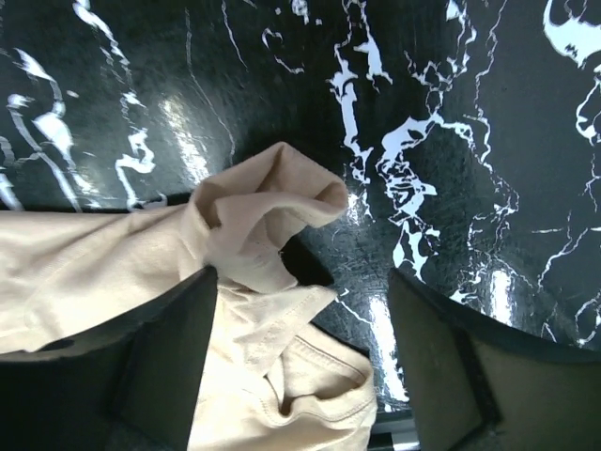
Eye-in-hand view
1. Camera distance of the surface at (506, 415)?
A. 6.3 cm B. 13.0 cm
A.
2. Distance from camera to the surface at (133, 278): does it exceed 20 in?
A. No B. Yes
A.
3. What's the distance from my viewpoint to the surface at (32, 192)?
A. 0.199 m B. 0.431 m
A.
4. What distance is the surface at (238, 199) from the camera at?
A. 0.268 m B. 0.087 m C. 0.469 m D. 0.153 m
D.
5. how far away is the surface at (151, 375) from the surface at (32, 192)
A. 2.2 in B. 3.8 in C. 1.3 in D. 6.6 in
D.
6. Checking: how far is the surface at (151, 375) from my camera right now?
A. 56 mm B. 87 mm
B.
